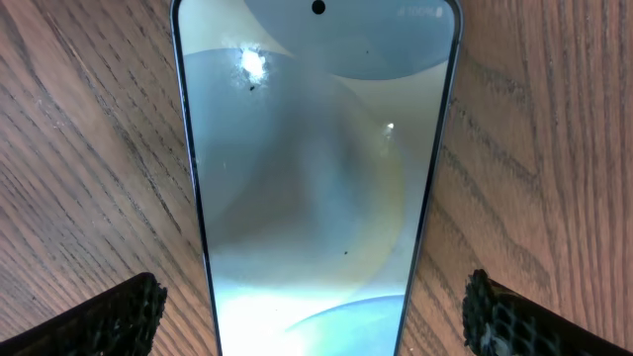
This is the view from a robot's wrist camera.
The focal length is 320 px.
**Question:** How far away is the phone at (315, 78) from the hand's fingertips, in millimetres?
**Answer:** 62 mm

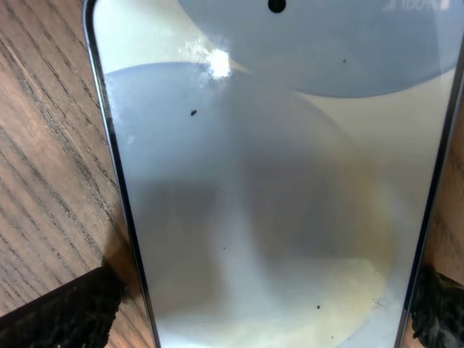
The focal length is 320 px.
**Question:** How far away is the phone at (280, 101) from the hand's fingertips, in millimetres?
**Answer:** 56 mm

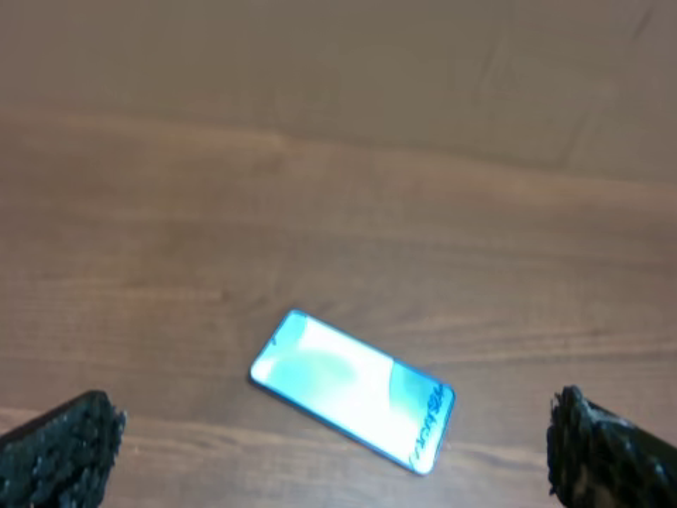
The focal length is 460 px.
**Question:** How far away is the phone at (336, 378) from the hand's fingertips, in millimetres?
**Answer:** 286 mm

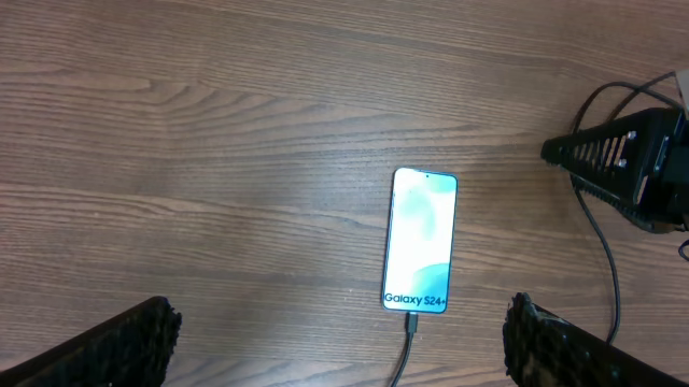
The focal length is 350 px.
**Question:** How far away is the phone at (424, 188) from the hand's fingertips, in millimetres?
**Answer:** 321 mm

